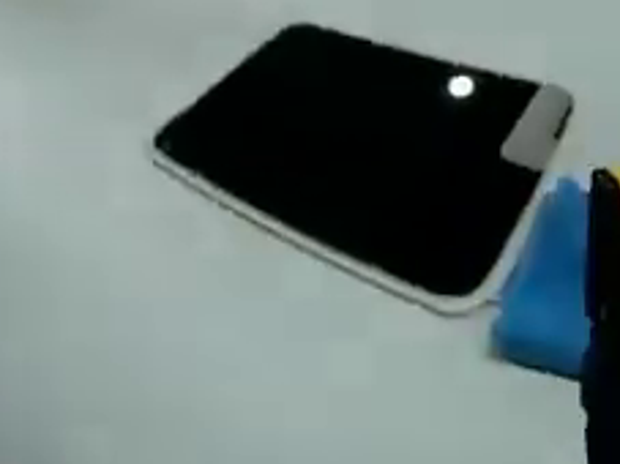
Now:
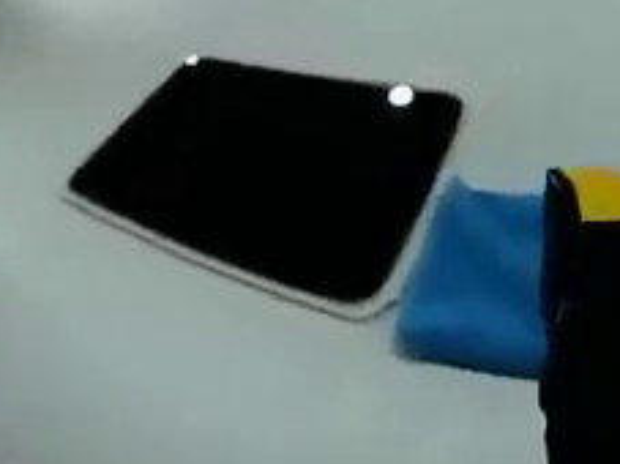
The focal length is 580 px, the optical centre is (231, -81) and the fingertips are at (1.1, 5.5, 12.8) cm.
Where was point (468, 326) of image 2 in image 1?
[564, 333]
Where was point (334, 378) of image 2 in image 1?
[419, 374]
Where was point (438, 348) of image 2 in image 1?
[533, 353]
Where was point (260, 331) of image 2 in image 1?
[346, 316]
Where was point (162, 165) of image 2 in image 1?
[254, 131]
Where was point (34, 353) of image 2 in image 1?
[109, 314]
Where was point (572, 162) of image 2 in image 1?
out of view
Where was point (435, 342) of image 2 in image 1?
[531, 347]
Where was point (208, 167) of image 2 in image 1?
[304, 139]
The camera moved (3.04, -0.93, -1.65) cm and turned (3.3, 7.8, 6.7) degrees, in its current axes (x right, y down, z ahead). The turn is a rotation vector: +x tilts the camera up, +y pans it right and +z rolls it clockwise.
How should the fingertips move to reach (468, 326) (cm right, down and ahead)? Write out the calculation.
Match in image 1: (564, 333)
Lens distortion: too large to triangulate
Depth: about 18.4 cm
Right of the camera: about 10.0 cm
Down from the camera: about 17.1 cm
From the fingertips = (right, down, depth) - fingertips = (10.0, 17.1, 18.4) - (1.1, 5.5, 12.8) = (8.9, 11.6, 5.6) cm
Between the fingers? no
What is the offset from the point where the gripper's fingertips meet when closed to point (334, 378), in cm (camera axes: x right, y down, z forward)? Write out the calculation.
Match in image 1: (419, 374)
Lens distortion: too large to triangulate
Depth: about 19.4 cm
Right of the camera: about 4.6 cm
Down from the camera: about 20.3 cm
From the fingertips = (right, down, depth) - fingertips = (4.6, 20.3, 19.4) - (1.1, 5.5, 12.8) = (3.5, 14.8, 6.6) cm
Between the fingers? no
